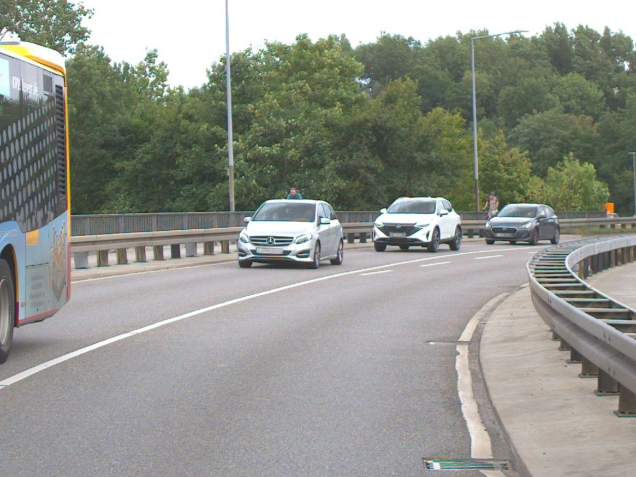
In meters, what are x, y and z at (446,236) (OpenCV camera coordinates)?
(3.74, -0.07, 54.66)

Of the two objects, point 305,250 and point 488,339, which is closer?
point 488,339

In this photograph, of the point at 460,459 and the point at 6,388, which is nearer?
the point at 460,459

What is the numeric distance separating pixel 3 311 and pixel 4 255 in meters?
0.49

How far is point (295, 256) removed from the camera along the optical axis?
41.5 m

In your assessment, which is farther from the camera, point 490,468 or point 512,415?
point 512,415

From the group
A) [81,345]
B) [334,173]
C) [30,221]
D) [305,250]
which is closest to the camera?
[30,221]

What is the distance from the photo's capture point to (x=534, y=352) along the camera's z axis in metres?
18.5

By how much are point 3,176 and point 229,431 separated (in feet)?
16.9

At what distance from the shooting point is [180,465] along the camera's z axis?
1067 centimetres

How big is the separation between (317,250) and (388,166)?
38.2 m

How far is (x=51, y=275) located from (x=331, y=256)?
945 inches

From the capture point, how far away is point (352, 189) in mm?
77183

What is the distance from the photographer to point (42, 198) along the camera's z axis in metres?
18.3

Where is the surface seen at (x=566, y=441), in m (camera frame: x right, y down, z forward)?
(1.53, 1.24, 11.57)

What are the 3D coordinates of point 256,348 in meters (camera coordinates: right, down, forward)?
(-0.65, 1.15, 19.68)

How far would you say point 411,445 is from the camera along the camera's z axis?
12021 millimetres

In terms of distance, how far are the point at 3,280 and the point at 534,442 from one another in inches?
233

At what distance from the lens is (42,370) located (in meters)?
16.4

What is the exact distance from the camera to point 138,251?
1568 inches

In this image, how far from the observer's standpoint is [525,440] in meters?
11.8

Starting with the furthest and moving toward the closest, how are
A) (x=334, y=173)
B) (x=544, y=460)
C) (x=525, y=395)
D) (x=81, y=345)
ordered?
(x=334, y=173)
(x=81, y=345)
(x=525, y=395)
(x=544, y=460)

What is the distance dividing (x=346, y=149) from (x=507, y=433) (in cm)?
6781
